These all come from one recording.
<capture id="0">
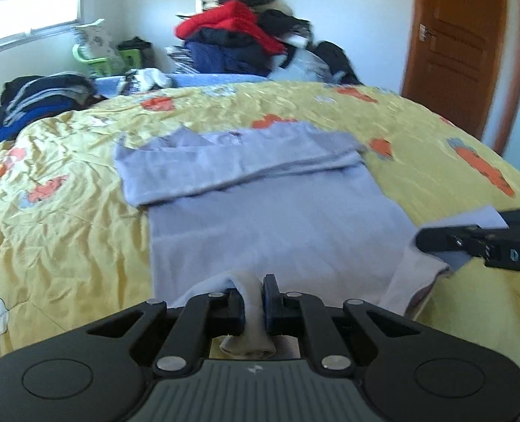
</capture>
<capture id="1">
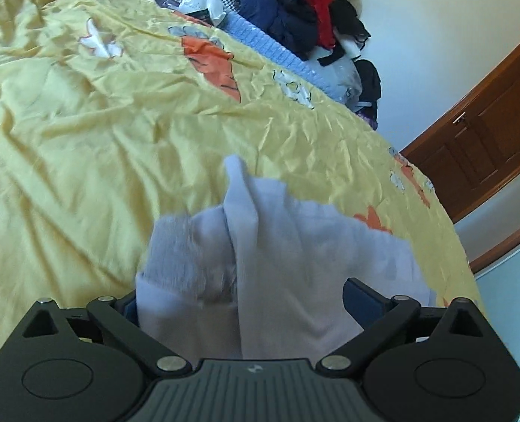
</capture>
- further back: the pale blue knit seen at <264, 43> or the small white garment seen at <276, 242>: pale blue knit
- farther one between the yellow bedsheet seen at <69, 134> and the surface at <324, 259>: surface at <324, 259>
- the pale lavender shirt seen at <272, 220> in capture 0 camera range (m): 0.30
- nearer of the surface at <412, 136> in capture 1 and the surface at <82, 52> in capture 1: surface at <82, 52> in capture 1
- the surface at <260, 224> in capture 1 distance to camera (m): 0.19
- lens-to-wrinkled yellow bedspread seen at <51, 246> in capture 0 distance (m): 0.25
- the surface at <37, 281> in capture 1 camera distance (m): 0.10
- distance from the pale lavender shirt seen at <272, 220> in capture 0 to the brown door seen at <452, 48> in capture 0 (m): 2.37
